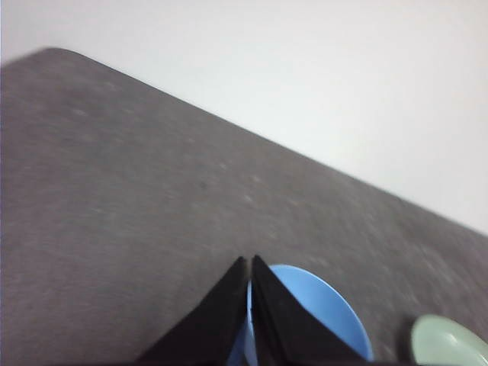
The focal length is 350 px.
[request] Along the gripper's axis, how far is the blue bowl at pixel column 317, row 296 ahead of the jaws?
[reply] 20.8cm
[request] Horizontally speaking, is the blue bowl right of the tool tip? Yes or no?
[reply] yes
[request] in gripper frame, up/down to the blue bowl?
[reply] down by 17.9cm
